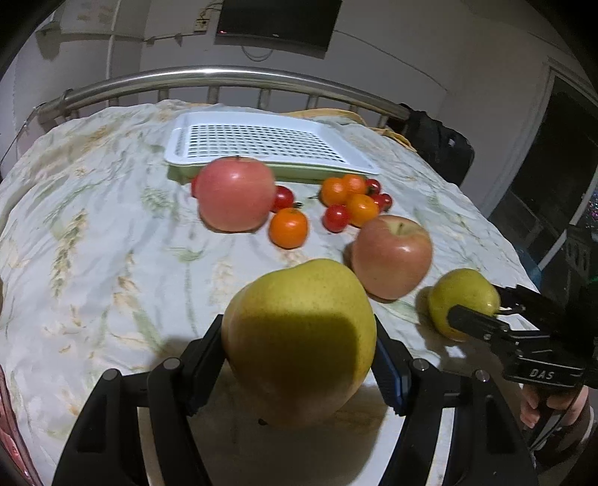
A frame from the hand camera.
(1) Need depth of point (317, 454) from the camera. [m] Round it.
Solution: 0.10
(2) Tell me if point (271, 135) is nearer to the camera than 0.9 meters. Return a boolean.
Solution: true
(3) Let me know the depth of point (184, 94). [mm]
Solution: 1130
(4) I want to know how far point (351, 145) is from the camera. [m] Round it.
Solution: 0.40
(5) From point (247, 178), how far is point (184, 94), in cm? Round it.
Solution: 159
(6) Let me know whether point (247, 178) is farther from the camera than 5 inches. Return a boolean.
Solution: true
